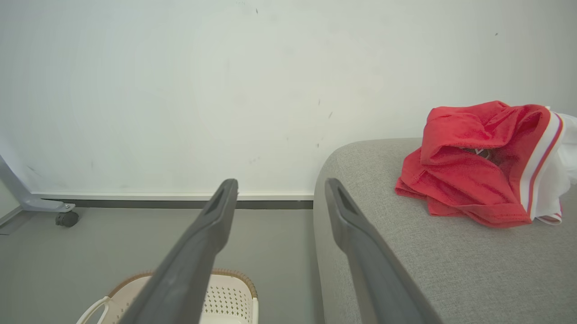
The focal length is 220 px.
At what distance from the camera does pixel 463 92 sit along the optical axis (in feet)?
1.781

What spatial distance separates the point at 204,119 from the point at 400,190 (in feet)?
1.744

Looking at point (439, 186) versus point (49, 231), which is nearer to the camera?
point (439, 186)

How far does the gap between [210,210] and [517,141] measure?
30.4 cm

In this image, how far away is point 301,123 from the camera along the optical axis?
0.611 metres

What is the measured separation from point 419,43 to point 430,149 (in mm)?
390

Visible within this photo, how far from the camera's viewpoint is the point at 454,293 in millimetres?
206

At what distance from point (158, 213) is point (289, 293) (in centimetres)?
55.5

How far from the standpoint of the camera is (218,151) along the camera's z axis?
26.41 inches

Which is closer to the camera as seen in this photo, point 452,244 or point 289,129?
point 452,244

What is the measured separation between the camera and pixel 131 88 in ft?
1.916

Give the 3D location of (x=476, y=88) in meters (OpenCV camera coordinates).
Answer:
(0.468, -0.223, 0.536)

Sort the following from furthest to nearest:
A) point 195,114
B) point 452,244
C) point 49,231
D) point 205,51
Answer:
point 49,231 > point 195,114 > point 205,51 > point 452,244

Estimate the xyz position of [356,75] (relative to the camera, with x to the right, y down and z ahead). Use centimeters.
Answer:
(16.3, -25.1, 54.0)

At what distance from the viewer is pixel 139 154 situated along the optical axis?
2.263 ft

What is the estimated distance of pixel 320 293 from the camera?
543 millimetres

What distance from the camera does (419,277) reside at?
0.227 m

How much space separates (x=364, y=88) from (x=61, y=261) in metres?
1.005

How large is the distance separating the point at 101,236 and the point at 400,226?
0.888 metres

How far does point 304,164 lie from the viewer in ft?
2.230

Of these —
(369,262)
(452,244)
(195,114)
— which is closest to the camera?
(369,262)

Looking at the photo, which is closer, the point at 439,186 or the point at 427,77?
the point at 439,186

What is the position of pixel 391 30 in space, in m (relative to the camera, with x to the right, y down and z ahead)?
(0.228, -0.329, 0.485)
